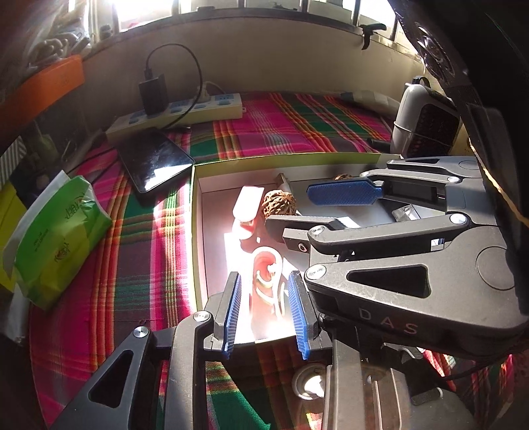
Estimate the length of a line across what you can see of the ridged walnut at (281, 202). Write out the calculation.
Real size ≈ 2.7 cm
Edge pixels: (260, 206), (295, 200)
Size in the image = √((295 − 260)² + (206 − 200)²) = 36 px
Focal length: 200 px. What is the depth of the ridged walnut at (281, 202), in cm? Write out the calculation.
Distance from the camera = focal length × real size / size in the image = 200 × 2.7 / 36 = 15.0 cm
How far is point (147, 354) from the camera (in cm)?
5.4
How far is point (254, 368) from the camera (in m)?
0.109
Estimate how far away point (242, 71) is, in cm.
35.7
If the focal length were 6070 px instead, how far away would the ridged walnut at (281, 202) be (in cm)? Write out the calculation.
Distance from the camera = focal length × real size / size in the image = 6070 × 2.7 / 36 = 455.2 cm
